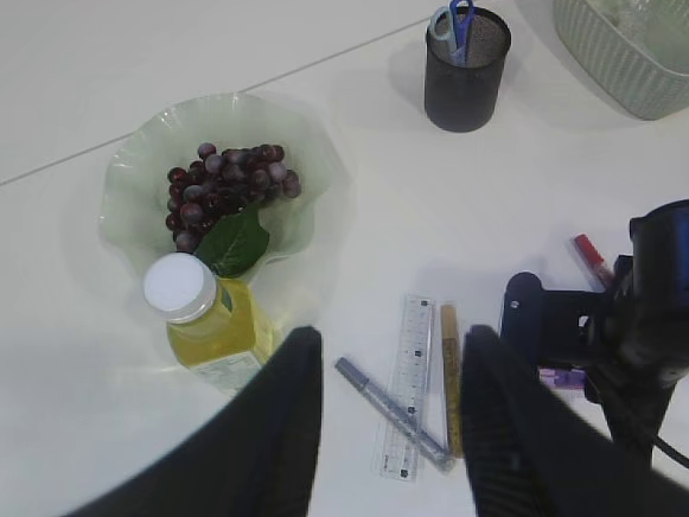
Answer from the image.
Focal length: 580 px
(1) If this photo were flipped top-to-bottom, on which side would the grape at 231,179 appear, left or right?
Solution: Left
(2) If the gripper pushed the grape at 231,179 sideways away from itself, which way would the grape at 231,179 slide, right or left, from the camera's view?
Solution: Left
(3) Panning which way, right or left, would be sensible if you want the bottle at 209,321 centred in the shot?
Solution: Left
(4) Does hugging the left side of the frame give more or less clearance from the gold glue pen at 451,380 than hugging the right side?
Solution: More
